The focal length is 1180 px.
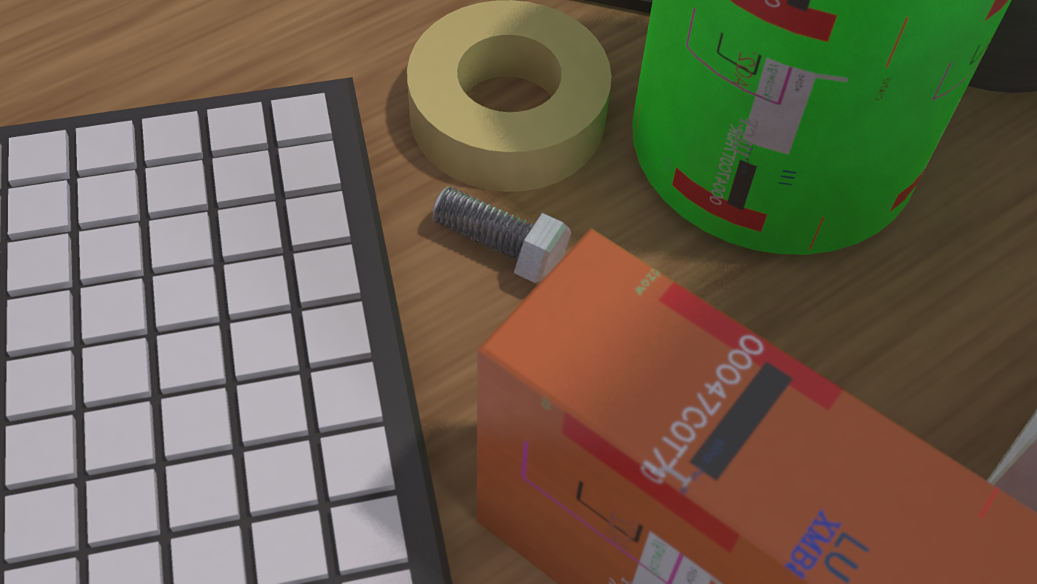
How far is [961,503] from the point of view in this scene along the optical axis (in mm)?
212

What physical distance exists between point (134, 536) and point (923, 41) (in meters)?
0.22

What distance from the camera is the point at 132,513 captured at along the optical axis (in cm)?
28.3

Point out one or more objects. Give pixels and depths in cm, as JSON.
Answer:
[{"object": "bolt", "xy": [504, 232], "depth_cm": 33.5}]

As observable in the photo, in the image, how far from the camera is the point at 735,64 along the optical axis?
292mm

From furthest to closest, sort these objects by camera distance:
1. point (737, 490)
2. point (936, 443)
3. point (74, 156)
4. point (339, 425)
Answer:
point (74, 156) → point (936, 443) → point (339, 425) → point (737, 490)

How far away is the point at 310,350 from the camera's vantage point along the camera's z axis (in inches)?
12.14

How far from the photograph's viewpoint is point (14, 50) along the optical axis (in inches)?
15.15

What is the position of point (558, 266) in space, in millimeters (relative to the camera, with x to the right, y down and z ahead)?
(8, -5, 237)

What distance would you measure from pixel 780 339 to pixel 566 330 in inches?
4.88

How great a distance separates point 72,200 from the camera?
1.101 feet

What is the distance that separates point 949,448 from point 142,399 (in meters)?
0.21

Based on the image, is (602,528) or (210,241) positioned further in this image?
(210,241)

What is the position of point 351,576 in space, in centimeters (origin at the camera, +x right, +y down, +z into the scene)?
(-4.0, 6.7, 27.9)

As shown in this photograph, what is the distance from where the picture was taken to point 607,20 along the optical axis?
401 millimetres

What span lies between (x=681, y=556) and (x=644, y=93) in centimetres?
15.5

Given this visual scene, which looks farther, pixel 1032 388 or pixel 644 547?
pixel 1032 388

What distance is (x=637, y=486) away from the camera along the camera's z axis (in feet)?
0.73
